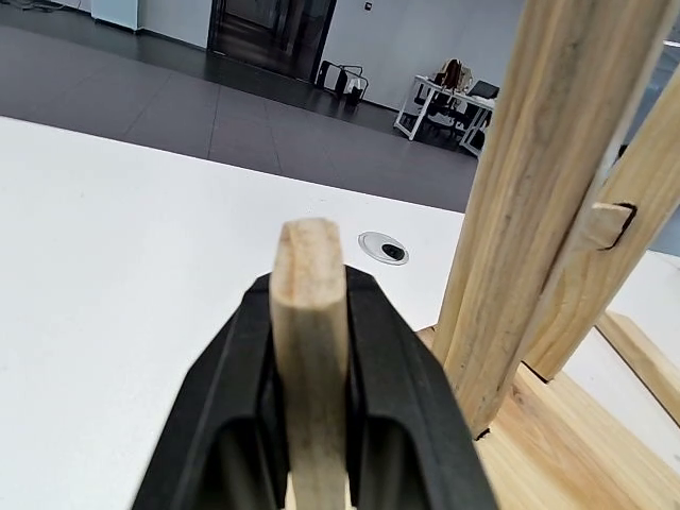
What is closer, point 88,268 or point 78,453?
point 78,453

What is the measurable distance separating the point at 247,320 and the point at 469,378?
137 mm

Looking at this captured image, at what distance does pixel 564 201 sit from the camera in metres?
0.114

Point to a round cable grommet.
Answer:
(383, 248)

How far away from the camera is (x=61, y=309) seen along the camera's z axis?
193 millimetres

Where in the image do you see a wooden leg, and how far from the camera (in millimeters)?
(311, 350), 61 millimeters

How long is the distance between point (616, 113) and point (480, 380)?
12.2 cm

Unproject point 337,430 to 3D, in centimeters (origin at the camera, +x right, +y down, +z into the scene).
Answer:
(-0.1, 3.4, 6.7)

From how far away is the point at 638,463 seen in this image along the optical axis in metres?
0.217

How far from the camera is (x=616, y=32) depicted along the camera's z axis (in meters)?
0.091

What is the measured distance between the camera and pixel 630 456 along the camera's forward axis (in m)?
0.219

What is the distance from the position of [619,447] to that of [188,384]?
0.296m

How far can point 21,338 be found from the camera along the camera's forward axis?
0.566ft

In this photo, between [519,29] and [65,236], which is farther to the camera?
[65,236]

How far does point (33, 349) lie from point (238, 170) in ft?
0.982

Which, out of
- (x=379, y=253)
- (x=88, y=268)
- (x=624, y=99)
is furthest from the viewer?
(x=379, y=253)

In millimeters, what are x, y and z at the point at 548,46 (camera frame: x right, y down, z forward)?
(66, -71, 101)

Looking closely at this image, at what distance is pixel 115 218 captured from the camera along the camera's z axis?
0.893ft

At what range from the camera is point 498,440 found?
7.45 inches
